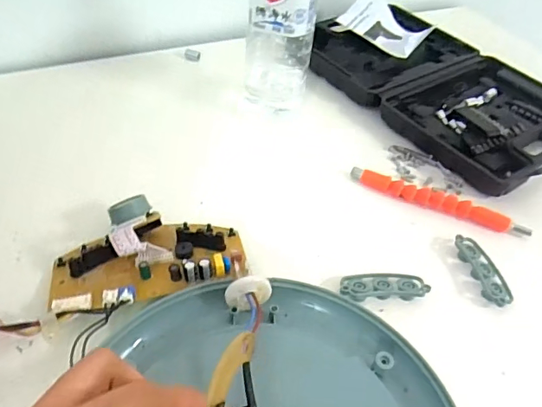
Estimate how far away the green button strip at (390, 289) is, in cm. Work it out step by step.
Opposite edges: (339, 290), (431, 286)
Real size ≈ 7.3 cm
Apparent size = √((431 - 339)² + (290 - 286)²) = 92 px
Focal length ≈ 490 px
Depth = focal length · real size / apparent size = 490 · 7.3 / 92 = 38.9 cm
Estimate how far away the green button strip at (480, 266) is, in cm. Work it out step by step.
Opposite edges: (459, 234), (504, 306)
Real size ≈ 7.0 cm
Apparent size = √((504 - 459)² + (306 - 234)²) = 85 px
Depth = focal length · real size / apparent size = 490 · 7.0 / 85 = 40.4 cm
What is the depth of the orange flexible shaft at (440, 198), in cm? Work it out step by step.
Opposite edges: (351, 172), (532, 232)
Real size ≈ 18.0 cm
Apparent size = √((532 - 351)² + (232 - 172)²) = 191 px
Depth = focal length · real size / apparent size = 490 · 18.0 / 191 = 46.2 cm
